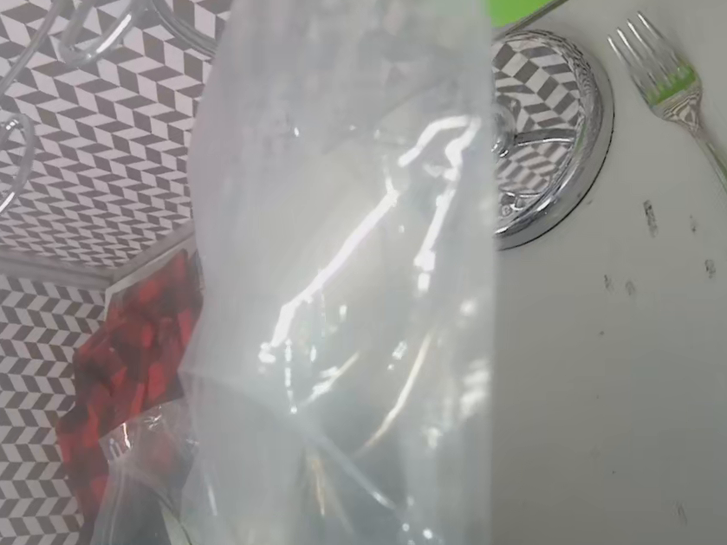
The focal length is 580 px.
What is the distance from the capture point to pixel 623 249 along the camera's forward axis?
0.40 metres

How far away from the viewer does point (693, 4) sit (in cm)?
40.9

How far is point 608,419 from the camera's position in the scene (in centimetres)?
39.1

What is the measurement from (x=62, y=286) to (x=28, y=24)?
0.54m

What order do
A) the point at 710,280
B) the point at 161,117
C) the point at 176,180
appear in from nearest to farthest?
1. the point at 710,280
2. the point at 161,117
3. the point at 176,180

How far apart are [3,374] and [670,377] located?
79.6 centimetres

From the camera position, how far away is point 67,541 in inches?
32.04

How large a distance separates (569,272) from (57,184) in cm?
54.5

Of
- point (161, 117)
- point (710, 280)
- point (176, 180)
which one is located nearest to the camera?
point (710, 280)

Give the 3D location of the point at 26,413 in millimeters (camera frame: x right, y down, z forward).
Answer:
(-507, 204, 789)

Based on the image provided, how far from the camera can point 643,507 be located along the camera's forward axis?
374 millimetres

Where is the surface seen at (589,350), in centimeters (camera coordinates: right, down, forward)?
(12.8, 4.4, 40.4)

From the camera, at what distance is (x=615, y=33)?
0.43 m

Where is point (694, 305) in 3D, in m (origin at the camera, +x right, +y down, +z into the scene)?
(0.170, 0.017, 0.380)

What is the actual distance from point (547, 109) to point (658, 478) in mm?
220

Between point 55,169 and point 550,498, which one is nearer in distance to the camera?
point 550,498

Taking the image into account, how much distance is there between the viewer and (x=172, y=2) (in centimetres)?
42.8

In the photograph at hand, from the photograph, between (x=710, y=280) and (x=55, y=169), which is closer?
(x=710, y=280)

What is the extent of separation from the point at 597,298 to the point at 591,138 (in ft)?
0.31

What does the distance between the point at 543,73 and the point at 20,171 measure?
51.4 centimetres

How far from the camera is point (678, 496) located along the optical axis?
0.37 metres

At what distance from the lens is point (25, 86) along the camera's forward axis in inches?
18.88
